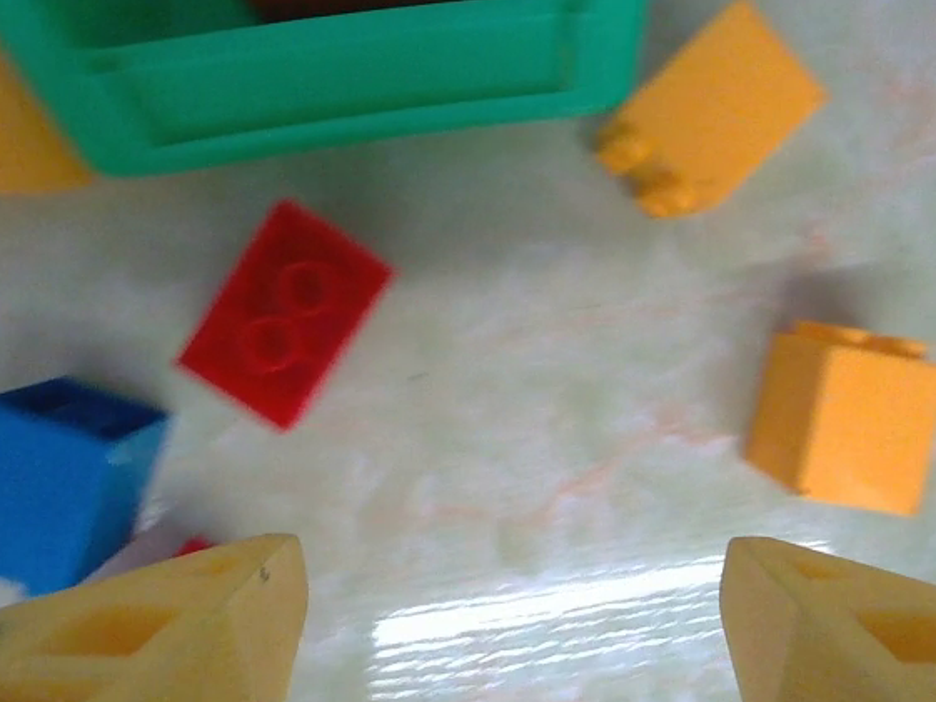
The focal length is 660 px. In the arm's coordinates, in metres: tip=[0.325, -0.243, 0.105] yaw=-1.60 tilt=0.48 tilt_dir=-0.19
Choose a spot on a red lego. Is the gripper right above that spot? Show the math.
Red lego: at (286, 312)
Spot straight below the gripper: (488, 418)
Gap right in the picture: about -0.051 m
Gap up in the picture: about 0.030 m
Picture right, in the arm's axes = (cos(yaw), sin(yaw)) = (cos(-1.60), sin(-1.60)) = (-0.029, -1.000)
Picture up, in the arm's axes = (-sin(yaw), cos(yaw)) = (1.000, -0.029)
Move = gap right * picture right + gap up * picture up = -0.051 * (-0.029, -1.000) + 0.030 * (1.000, -0.029) = (0.031, 0.050) m
Target = tip + move = (0.325, -0.243) + (0.031, 0.050) = (0.356, -0.193) m
Length of the move = sqrt(0.031^2 + 0.050^2) = 0.059 m
Lined up (within 0.02 m)? 0.059 >= 0.02, so no
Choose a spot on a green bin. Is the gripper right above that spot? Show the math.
Green bin: at (357, 74)
Spot straight below the gripper: (488, 418)
Gap right in the picture: about -0.030 m
Gap up in the picture: about 0.080 m
Picture right, in the arm's axes = (cos(yaw), sin(yaw)) = (cos(-1.60), sin(-1.60)) = (-0.029, -1.000)
Picture up, in the arm's axes = (-sin(yaw), cos(yaw)) = (1.000, -0.029)
Move = gap right * picture right + gap up * picture up = -0.030 * (-0.029, -1.000) + 0.080 * (1.000, -0.029) = (0.081, 0.028) m
Target = tip + move = (0.325, -0.243) + (0.081, 0.028) = (0.406, -0.215) m
Length of the move = sqrt(0.081^2 + 0.028^2) = 0.086 m
Lined up (within 0.02 m)? 0.086 >= 0.02, so no
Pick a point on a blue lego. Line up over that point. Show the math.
Blue lego: at (55, 476)
Spot straight below the gripper: (488, 418)
Gap right in the picture: about -0.100 m
Gap up in the picture: about -0.007 m
Picture right, in the arm's axes = (cos(yaw), sin(yaw)) = (cos(-1.60), sin(-1.60)) = (-0.029, -1.000)
Picture up, in the arm's axes = (-sin(yaw), cos(yaw)) = (1.000, -0.029)
Move = gap right * picture right + gap up * picture up = -0.100 * (-0.029, -1.000) + (-0.007) * (1.000, -0.029) = (-0.004, 0.100) m
Target = tip + move = (0.325, -0.243) + (-0.004, 0.100) = (0.321, -0.143) m
Length of the move = sqrt((-0.004)^2 + 0.100^2) = 0.100 m
Lined up to begin with (within 0.02 m)? 0.100 >= 0.02, so no
